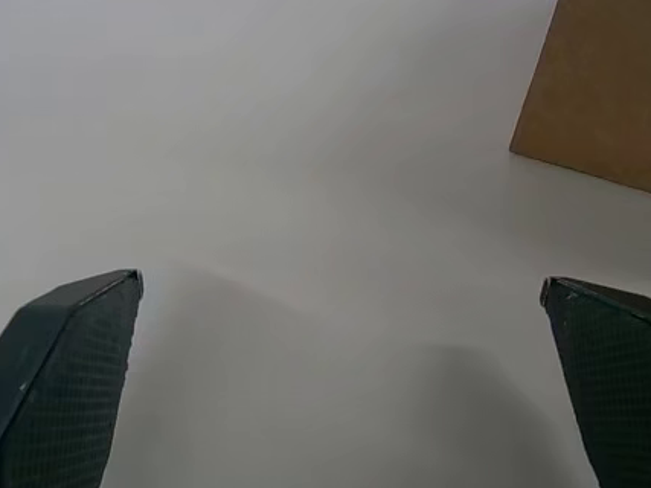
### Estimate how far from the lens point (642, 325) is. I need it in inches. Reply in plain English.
The distance from the camera to point (642, 325) is 2.9 inches.

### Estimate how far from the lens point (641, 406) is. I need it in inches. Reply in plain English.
The distance from the camera to point (641, 406) is 2.9 inches.

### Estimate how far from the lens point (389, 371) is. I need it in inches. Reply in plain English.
The distance from the camera to point (389, 371) is 4.2 inches.

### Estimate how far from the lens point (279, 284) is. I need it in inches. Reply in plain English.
The distance from the camera to point (279, 284) is 4.8 inches.

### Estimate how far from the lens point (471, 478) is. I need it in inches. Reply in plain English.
The distance from the camera to point (471, 478) is 3.7 inches.

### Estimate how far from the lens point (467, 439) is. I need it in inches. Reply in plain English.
The distance from the camera to point (467, 439) is 3.8 inches.

